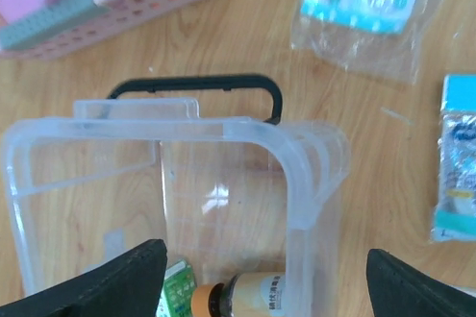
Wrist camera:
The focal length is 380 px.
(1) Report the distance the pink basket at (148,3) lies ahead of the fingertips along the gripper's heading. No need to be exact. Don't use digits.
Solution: Seventeen centimetres.
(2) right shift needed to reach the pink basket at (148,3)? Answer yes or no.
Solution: No.
